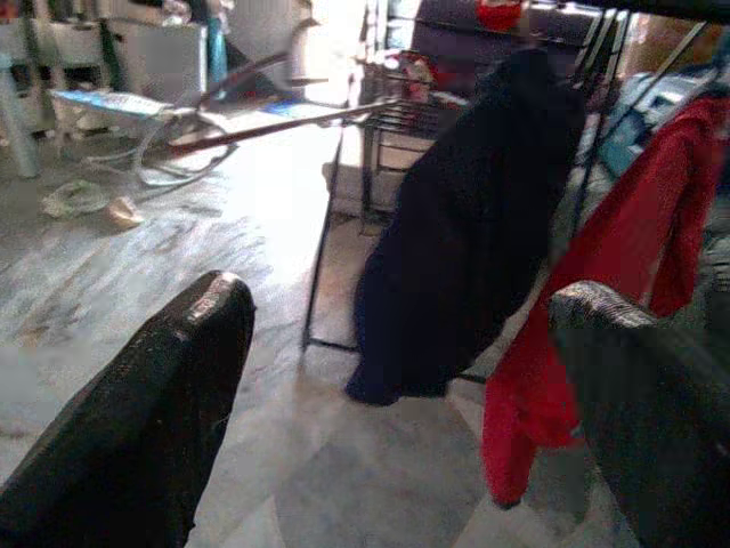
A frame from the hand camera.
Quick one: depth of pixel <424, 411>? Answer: 999mm
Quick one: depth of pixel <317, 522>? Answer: 779mm
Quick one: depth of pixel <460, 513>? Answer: 823mm
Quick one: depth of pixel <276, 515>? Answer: 781mm
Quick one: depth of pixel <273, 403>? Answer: 966mm
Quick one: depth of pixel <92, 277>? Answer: 1243mm
